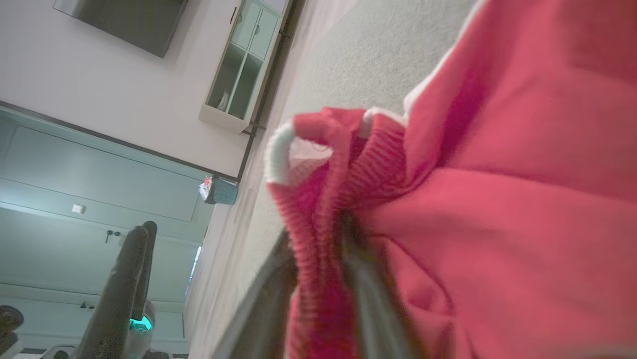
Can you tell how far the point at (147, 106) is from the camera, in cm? 198.0
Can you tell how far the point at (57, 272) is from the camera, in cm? 241.8
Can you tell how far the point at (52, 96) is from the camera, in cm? 172.4
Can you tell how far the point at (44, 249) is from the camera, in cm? 233.3
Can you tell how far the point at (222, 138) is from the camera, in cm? 225.1
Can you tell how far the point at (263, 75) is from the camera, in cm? 204.8
